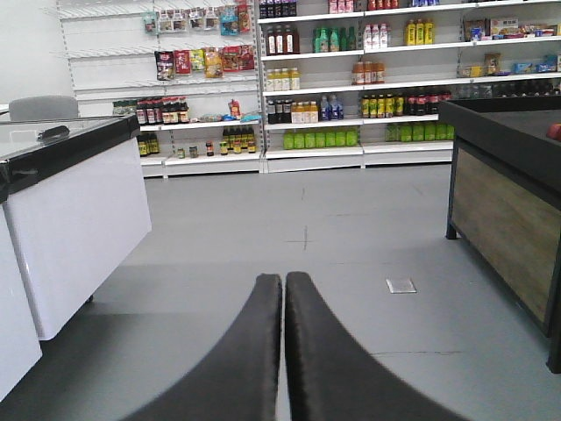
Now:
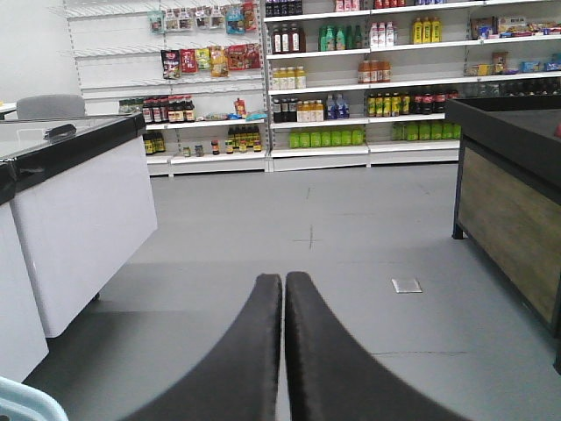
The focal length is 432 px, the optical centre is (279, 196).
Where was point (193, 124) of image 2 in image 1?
[187, 125]
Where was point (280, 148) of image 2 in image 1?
[274, 149]
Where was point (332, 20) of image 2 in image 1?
[326, 22]
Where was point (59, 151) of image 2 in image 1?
[52, 153]
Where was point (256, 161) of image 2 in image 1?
[250, 162]
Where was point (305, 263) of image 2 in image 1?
[301, 264]
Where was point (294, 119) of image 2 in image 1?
[289, 120]
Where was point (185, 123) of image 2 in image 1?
[179, 124]
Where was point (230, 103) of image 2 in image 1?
[224, 105]
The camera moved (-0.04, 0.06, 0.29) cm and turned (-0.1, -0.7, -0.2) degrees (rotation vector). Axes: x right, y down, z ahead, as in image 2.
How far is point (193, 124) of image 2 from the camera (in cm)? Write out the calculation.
In image 1: (187, 125)
Lens distortion: small
With the camera's turn undone = (187, 125) rotated by (0.1, 0.7, 0.2) degrees = (193, 124)
Parallax in x = 193 − 193 = 0 px, too small to triangulate
Estimated depth ≈ 396.2 cm
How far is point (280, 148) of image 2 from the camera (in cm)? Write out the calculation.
In image 1: (274, 149)
Lens distortion: small
With the camera's turn undone = (274, 149) rotated by (0.1, 0.7, 0.2) degrees = (279, 148)
Parallax in x = 279 − 280 = -1 px, too small to triangulate
Estimated depth ≈ 415.2 cm
